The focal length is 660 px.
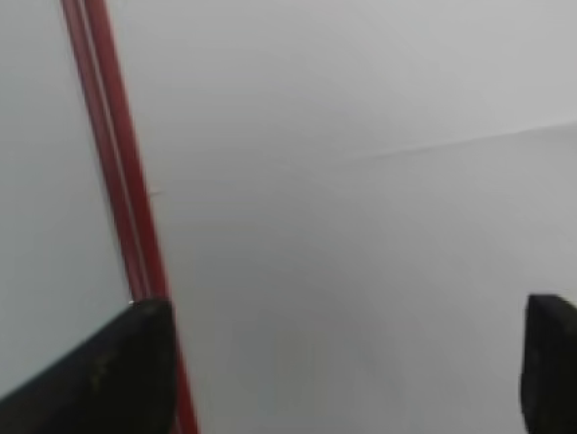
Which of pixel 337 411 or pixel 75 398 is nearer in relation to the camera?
pixel 75 398

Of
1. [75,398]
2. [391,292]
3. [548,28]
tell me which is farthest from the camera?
[391,292]

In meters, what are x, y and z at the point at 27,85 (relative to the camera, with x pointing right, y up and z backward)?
(-0.072, 0.036, -0.189)

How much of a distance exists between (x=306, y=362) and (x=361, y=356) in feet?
0.056

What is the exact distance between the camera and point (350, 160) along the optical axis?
191 millimetres

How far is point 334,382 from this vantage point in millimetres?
208

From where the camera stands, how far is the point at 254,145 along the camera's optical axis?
7.50 inches

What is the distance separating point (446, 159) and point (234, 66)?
0.067 metres

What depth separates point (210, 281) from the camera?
0.660ft

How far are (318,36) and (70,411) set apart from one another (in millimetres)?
128

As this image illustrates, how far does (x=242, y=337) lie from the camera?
0.674 feet

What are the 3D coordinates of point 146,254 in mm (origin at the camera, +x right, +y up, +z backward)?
(-42, -11, -199)

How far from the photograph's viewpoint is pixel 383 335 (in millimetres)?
204

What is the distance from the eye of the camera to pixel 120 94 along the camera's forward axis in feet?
0.617

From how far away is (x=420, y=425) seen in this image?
21.1 cm

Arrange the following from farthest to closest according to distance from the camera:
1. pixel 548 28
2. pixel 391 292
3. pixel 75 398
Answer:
pixel 391 292 > pixel 548 28 > pixel 75 398

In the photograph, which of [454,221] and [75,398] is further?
[454,221]

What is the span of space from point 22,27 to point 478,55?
0.126 m

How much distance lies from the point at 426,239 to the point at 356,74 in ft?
0.176

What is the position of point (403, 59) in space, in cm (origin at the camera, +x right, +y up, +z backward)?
(3.2, 4.5, -18.3)

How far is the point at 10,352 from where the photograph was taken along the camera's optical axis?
208mm
